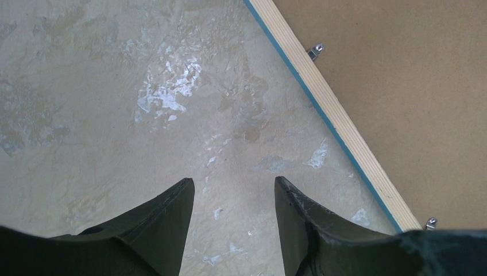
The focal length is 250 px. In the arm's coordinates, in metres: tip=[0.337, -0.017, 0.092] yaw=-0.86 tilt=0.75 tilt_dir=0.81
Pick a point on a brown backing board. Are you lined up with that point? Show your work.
Brown backing board: at (401, 62)
Where the gripper would land, going straight down: (245, 160)
Offset right in the image ≈ 0.128 m
Offset up in the image ≈ 0.085 m
Image right, in the arm's axes = (cos(yaw), sin(yaw)) = (cos(-0.86), sin(-0.86)) = (0.652, -0.758)
Image up, in the arm's axes = (-sin(yaw), cos(yaw)) = (0.758, 0.652)
Move = offset right × image right + offset up × image up = 0.128 × (0.652, -0.758) + 0.085 × (0.758, 0.652) = (0.148, -0.042) m
Goal = tip + move = (0.337, -0.017) + (0.148, -0.042) = (0.485, -0.059) m
Length of the move = √(0.148² + (-0.042)²) = 0.154 m
Lined up (within 0.02 m)? 0.154 ≥ 0.02, so no
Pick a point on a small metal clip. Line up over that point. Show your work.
Small metal clip: at (315, 51)
Where the gripper would land, going straight down: (245, 160)
Offset right in the image ≈ 0.059 m
Offset up in the image ≈ 0.094 m
Image right, in the arm's axes = (cos(yaw), sin(yaw)) = (cos(-0.86), sin(-0.86)) = (0.652, -0.758)
Image up, in the arm's axes = (-sin(yaw), cos(yaw)) = (0.758, 0.652)
Move = offset right × image right + offset up × image up = 0.059 × (0.652, -0.758) + 0.094 × (0.758, 0.652) = (0.110, 0.017) m
Goal = tip + move = (0.337, -0.017) + (0.110, 0.017) = (0.447, 0.000) m
Length of the move = √(0.110² + 0.017²) = 0.111 m
Lined up before moving (within 0.02 m)? 0.111 ≥ 0.02, so no
